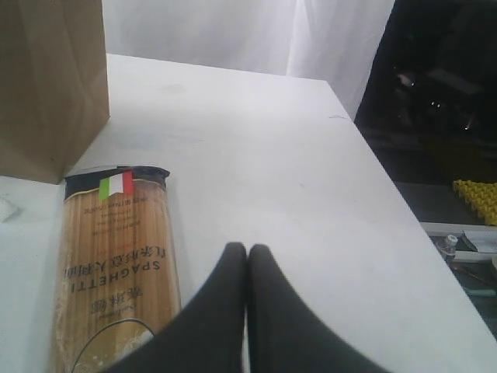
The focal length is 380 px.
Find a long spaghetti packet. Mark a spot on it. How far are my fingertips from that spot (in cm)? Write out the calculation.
Where the fingertips would meet: pixel (245, 272), depth ~ 12.0 cm
Long spaghetti packet: pixel (112, 257), depth ~ 29.2 cm
Forward = object depth - fingertip depth = 29.2 - 12.0 = 17.2 cm
Right of the fingertips ~ -10.1 cm
Down from the fingertips ~ 3.4 cm
Distance = sqrt(forward**2 + right**2 + down**2) = sqrt(17.2**2 + (-10.1)**2 + 3.4**2) = 20.2 cm
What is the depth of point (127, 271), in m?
0.279
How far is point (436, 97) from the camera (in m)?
2.381
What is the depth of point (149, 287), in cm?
26.9
